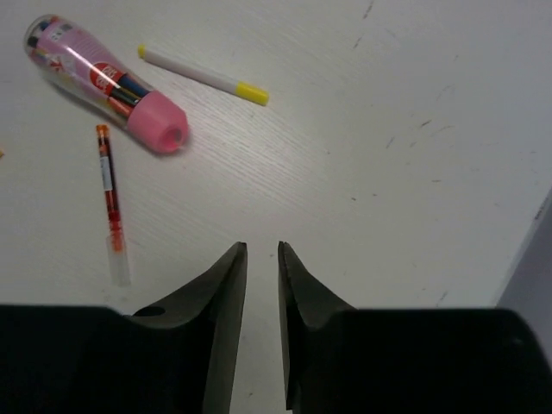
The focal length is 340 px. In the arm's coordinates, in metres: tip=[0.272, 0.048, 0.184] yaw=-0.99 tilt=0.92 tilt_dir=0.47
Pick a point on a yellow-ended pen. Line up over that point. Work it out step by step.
Yellow-ended pen: at (181, 66)
Where the gripper would land: (241, 234)
Gap right in the image ≈ -0.058 m
Gap up in the image ≈ 0.153 m
Image right, in the arm's axes = (cos(yaw), sin(yaw)) = (cos(-0.99), sin(-0.99)) = (0.549, -0.836)
Image up, in the arm's axes = (-sin(yaw), cos(yaw)) = (0.836, 0.549)
Move = gap right · image right + gap up · image up = -0.058 · (0.549, -0.836) + 0.153 · (0.836, 0.549) = (0.096, 0.132) m
New position = tip + move = (0.272, 0.048) + (0.096, 0.132) = (0.368, 0.180) m
Length of the move = √(0.096² + 0.132²) = 0.163 m
Lined up before moving (within 0.02 m)? 0.163 ≥ 0.02, so no
